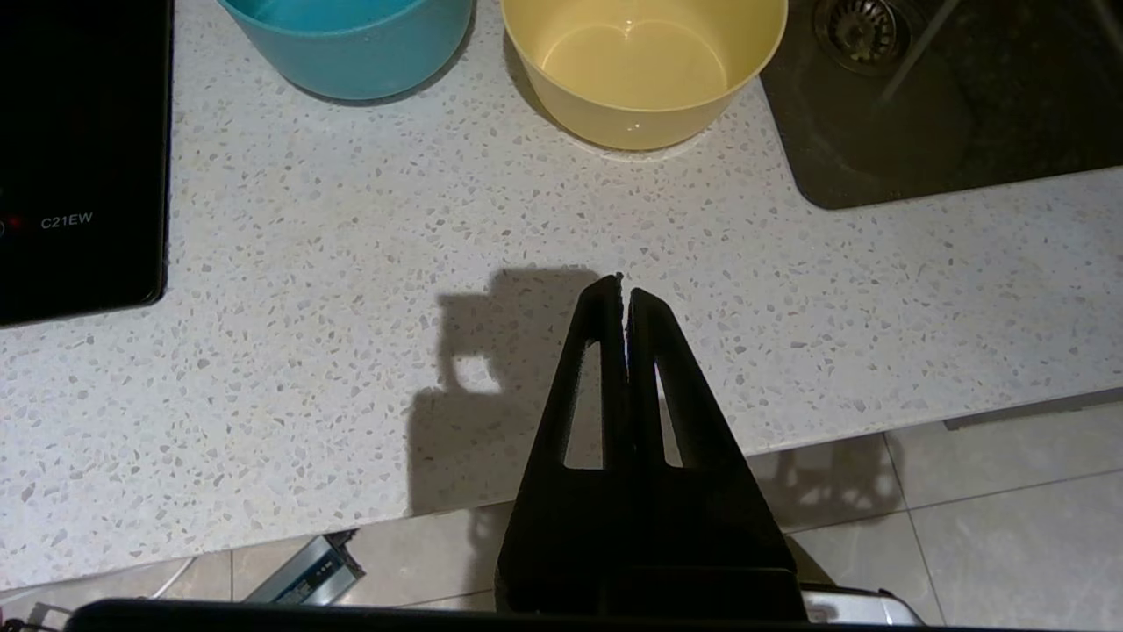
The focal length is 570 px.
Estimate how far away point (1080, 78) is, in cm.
29.9
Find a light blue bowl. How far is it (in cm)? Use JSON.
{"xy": [356, 49], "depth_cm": 24.1}
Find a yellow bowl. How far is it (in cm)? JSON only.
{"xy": [641, 64], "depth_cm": 29.6}
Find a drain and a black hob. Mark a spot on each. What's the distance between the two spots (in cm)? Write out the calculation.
Drain: pixel (863, 27), depth ≈ 30.5 cm
Black hob: pixel (83, 49), depth ≈ 28.0 cm
Difference in the image plane ≈ 39.9 cm
Depth difference = 30.5 - 28.0 = 2.5 cm
Straight-line distance = sqrt(difference in the image plane^2 + depth difference^2) = sqrt(39.9^2 + 2.5^2) = 40.0 cm
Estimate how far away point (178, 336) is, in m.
0.25
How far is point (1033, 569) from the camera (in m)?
0.96
